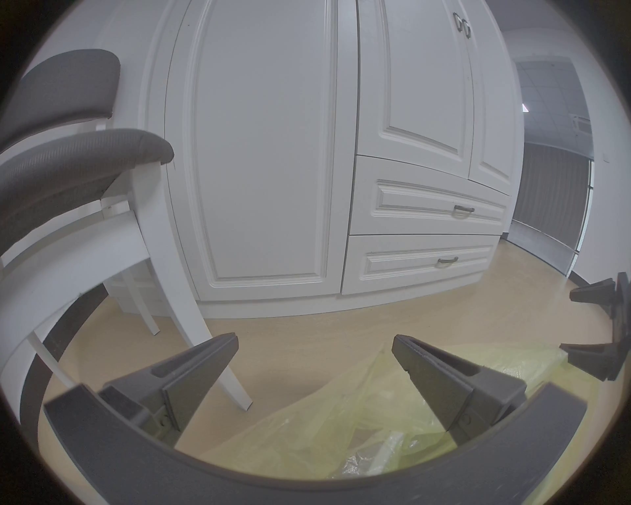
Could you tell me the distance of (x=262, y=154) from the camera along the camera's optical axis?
29.4 centimetres

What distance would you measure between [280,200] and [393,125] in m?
0.304

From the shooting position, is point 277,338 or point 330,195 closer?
point 330,195

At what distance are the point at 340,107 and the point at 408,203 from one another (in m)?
0.276

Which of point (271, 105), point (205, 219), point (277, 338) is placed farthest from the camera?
point (277, 338)

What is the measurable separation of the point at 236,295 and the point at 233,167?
31.4 cm

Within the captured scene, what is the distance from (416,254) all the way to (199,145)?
0.615m

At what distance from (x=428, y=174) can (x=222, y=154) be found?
0.480 metres

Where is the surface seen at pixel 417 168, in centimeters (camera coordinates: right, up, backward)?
(25.2, 20.8, -35.4)

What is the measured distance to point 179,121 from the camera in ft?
0.740

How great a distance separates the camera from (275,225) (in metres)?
0.363

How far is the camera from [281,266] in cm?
41.0

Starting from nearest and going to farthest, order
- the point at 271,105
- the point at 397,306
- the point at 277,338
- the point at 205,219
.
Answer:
1. the point at 271,105
2. the point at 205,219
3. the point at 277,338
4. the point at 397,306

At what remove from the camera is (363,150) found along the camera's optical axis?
0.322 metres

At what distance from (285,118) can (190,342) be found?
1.255 feet

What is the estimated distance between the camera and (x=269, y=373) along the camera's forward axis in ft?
1.096

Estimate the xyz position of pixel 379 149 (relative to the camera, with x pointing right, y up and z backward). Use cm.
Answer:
(13.9, 22.6, -32.4)

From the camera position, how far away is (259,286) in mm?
422

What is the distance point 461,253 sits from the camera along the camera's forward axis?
20.26 inches

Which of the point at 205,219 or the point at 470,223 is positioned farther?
the point at 470,223

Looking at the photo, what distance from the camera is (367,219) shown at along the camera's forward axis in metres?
0.392

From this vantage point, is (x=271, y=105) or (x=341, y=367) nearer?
(x=271, y=105)

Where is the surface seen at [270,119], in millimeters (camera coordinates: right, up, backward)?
(-84, 253, -266)
